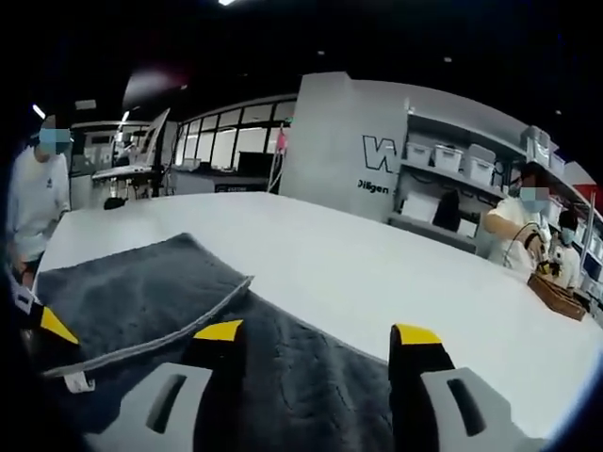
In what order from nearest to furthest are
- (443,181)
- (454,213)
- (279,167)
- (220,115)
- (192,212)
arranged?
(192,212)
(454,213)
(443,181)
(279,167)
(220,115)

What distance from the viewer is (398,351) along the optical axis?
0.250 feet

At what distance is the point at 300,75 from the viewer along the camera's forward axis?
8.536ft

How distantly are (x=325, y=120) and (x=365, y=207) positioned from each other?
1.366 metres

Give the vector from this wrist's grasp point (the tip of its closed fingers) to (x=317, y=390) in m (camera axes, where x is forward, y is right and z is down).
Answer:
(0.001, -0.007, 0.074)

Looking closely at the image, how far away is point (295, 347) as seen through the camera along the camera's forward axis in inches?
6.84

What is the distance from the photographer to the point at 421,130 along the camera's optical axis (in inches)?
76.07

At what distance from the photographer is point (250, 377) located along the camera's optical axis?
0.131 meters

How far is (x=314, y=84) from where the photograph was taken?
2398mm

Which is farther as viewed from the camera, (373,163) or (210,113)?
(210,113)

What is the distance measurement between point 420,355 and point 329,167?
8.964 ft

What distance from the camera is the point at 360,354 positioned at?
17.6 cm

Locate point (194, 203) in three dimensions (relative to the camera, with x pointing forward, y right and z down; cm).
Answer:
(65.7, -44.4, -12.0)

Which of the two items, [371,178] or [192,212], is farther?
[371,178]

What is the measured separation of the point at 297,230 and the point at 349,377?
458mm

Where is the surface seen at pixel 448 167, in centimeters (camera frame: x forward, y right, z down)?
(152.9, 134.8, -67.0)

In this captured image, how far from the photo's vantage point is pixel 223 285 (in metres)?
0.235

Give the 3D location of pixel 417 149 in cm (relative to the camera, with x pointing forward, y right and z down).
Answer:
(177.8, 114.4, -92.8)

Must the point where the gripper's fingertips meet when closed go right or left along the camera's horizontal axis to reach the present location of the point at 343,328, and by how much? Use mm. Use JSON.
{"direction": "right", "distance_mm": 27}

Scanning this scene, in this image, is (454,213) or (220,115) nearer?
(454,213)

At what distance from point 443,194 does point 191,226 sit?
2.616m

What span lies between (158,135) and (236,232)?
23.92 inches

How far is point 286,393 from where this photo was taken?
12.3 cm

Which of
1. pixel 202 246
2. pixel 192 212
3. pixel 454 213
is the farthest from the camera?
pixel 454 213

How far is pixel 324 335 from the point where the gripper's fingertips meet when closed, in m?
0.088

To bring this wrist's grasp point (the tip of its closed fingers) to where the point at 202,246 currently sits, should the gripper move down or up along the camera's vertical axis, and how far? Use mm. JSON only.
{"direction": "up", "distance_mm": 36}

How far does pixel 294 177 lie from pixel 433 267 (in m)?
2.612
